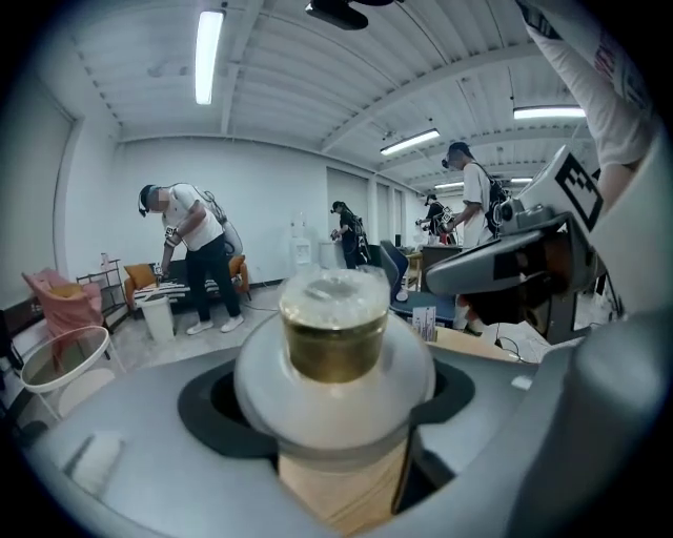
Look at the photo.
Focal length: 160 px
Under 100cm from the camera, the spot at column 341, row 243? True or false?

False.

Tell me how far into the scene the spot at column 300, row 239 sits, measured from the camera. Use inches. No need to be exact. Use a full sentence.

The spot at column 300, row 239 is at a depth of 104in.

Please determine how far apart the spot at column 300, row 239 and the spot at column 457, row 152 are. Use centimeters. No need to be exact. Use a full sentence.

The vector from the spot at column 300, row 239 to the spot at column 457, row 152 has a length of 239cm.

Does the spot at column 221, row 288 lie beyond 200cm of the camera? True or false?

False.

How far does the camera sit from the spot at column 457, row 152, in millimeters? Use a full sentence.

The spot at column 457, row 152 has a depth from the camera of 937mm.

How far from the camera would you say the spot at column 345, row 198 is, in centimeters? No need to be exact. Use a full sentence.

The estimated depth of the spot at column 345, row 198 from the camera is 385cm.

